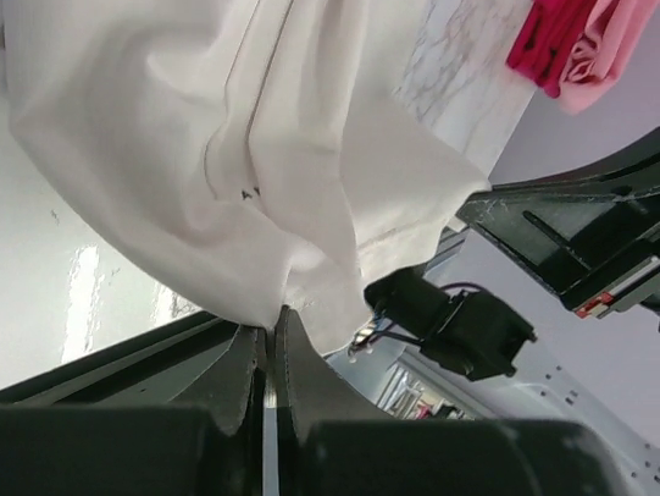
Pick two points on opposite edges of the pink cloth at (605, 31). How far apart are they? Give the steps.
Physical size ≈ 5.0 cm
Opposite edges: (587, 23), (635, 45)
Apparent size = √((635 - 587)² + (45 - 23)²) = 53 px
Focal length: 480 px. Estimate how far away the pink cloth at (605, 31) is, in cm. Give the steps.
Depth = focal length × physical size / apparent size = 480 × 5.0 / 53 = 45.3 cm
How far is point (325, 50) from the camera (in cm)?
21.6
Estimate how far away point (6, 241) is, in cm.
16.2
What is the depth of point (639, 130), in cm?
63.7
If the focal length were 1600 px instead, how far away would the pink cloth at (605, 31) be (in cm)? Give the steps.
Depth = focal length × physical size / apparent size = 1600 × 5.0 / 53 = 150.9 cm
